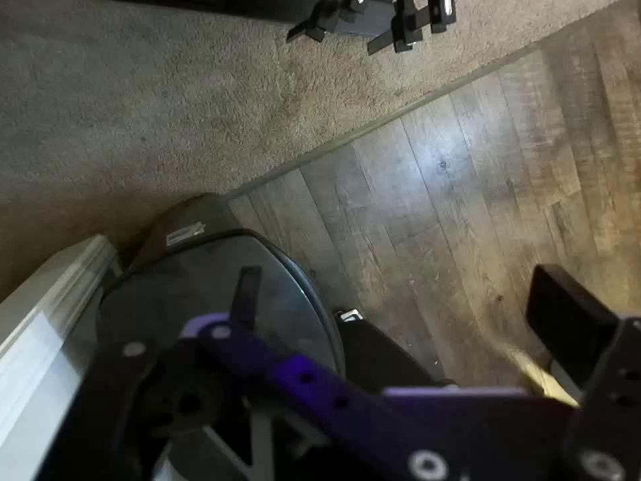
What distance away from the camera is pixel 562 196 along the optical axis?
162.6 centimetres

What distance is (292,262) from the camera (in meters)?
0.71

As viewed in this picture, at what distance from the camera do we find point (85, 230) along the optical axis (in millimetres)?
1202

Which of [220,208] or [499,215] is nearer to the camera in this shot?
[220,208]

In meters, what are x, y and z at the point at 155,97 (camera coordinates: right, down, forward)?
(-0.402, -0.347, 1.182)

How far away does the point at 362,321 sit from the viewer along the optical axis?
1.32 m

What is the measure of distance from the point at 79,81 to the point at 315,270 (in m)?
0.78

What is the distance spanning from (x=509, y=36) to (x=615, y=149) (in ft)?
1.86

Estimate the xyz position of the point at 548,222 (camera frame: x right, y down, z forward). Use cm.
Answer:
(75.1, -6.1, 163.6)

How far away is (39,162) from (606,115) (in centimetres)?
166.1

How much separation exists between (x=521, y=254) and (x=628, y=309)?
1.886ft

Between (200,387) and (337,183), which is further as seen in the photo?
(337,183)

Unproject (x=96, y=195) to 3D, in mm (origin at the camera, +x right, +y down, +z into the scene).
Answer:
(-552, -111, 1194)

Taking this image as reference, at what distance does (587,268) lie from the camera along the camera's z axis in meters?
1.74

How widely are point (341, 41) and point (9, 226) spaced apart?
938mm

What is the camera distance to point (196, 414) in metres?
0.11

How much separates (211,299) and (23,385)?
247mm

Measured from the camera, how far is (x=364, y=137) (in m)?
1.38

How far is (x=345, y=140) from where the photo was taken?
135.7cm

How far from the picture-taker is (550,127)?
154.7cm

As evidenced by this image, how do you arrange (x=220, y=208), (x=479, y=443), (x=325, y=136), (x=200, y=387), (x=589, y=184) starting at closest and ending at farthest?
(x=479, y=443) → (x=200, y=387) → (x=220, y=208) → (x=325, y=136) → (x=589, y=184)

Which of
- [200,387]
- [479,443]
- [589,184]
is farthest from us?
[589,184]

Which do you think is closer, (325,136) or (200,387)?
(200,387)
